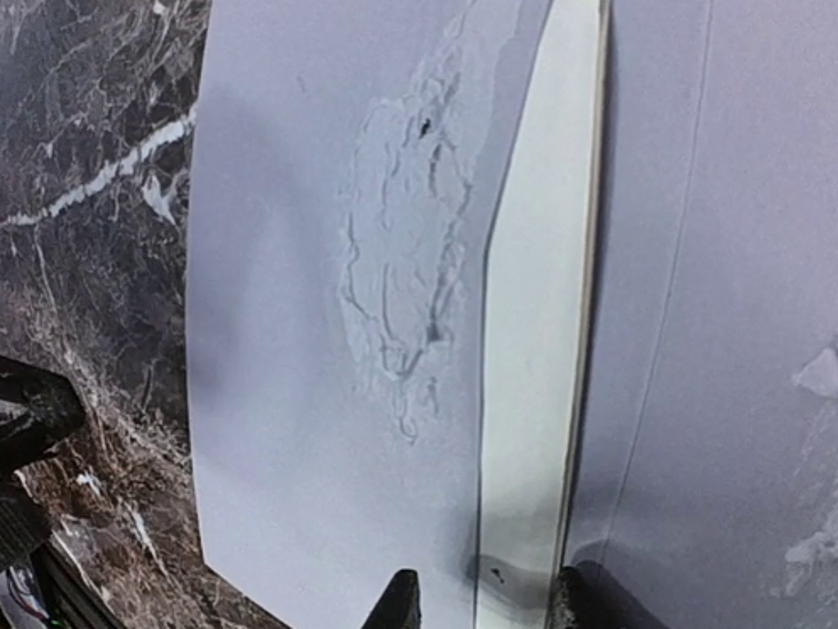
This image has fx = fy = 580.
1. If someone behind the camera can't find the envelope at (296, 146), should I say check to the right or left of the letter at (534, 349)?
Left.
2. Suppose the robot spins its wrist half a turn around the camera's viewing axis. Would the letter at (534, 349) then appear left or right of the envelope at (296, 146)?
Left.
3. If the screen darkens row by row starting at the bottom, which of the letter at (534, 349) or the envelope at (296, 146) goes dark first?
The letter.
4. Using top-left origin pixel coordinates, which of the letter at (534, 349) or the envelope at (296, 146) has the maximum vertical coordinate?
The letter.
